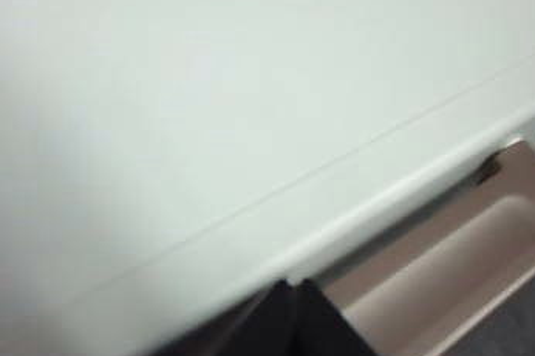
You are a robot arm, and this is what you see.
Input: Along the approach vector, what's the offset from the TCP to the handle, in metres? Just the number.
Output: 0.024
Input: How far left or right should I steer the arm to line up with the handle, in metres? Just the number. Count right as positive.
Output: 0.036
